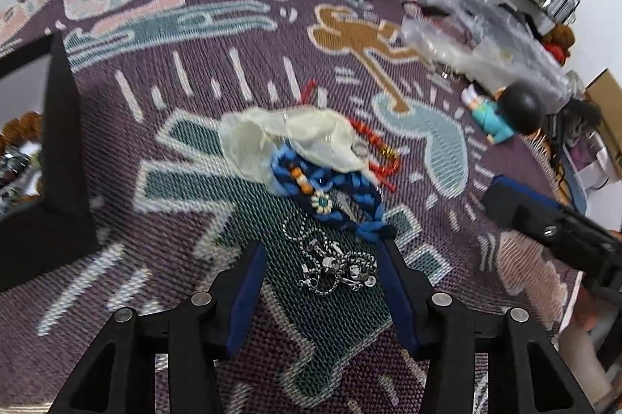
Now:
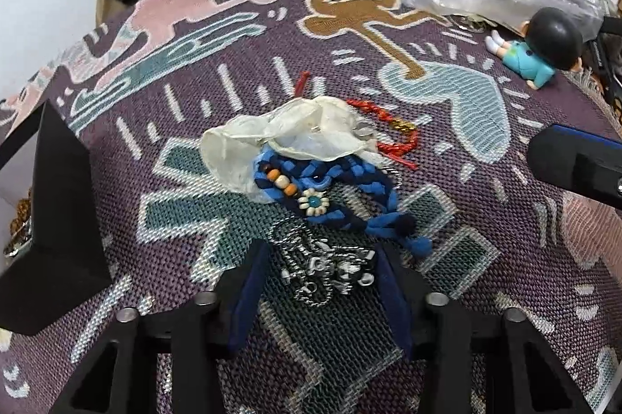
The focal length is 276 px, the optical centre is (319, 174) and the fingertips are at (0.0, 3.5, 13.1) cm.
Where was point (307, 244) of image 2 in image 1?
[323, 245]
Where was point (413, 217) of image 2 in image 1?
[395, 229]
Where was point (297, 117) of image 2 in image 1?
[320, 127]
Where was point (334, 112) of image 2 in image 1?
[345, 129]
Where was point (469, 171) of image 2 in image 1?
[433, 200]
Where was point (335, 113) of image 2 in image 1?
[345, 130]
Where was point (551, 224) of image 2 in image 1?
[489, 254]
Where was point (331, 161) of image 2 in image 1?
[344, 171]
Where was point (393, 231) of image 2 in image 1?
[377, 237]
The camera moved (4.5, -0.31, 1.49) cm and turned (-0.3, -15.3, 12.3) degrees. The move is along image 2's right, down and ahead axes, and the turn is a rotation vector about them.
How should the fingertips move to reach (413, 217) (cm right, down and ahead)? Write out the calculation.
Match in image 1: (395, 229)
Lens distortion: small
Without the rotation = (395, 229) rotated by (0.3, 15.3, -12.3) degrees = (494, 206)
Shift in x = 494 - 413 = 81 px
Pixels from centre = 494 - 319 = 175 px
Depth = (focal length · move right - pixels from centre · move ahead) / shift = (276 · 4.5 - 175 · 1.49) / 81 = (1242 - 260.75) / 81 = 981.25 / 81 = 12.1 cm
Right of the camera ≈ 4.3 cm
Down from the camera ≈ 2.0 cm
Offset = (right, down, depth) - fingertips = (4.3, 2.0, 12.1) - (0.0, 3.5, 13.1) = (4.3, -1.5, -1.0) cm
Between the fingers? maybe
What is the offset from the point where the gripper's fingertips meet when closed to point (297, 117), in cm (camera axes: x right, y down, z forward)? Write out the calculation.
Match in image 1: (320, 127)
Lens distortion: small
Without the rotation = (320, 127) rotated by (0.3, 15.3, -12.3) degrees = (384, 117)
Shift in x = 384 - 297 = 87 px
Pixels from centre = 384 - 319 = 65 px
Depth = (focal length · move right - pixels from centre · move ahead) / shift = (276 · 4.5 - 65 · 1.49) / 87 = (1242 - 96.85) / 87 = 1145.15 / 87 = 13.2 cm
Right of the camera = (x - centre x) · depth / focal length = (297 - 319) · 13.2 / 276 = -1.1 cm
Down from the camera = (y - centre y) · depth / focal length = (117 - 174) · 13.2 / 276 = -2.7 cm
Offset = (right, down, depth) - fingertips = (-1.1, -2.7, 13.2) - (0.0, 3.5, 13.1) = (-1.1, -6.2, 0.1) cm
Between the fingers? no
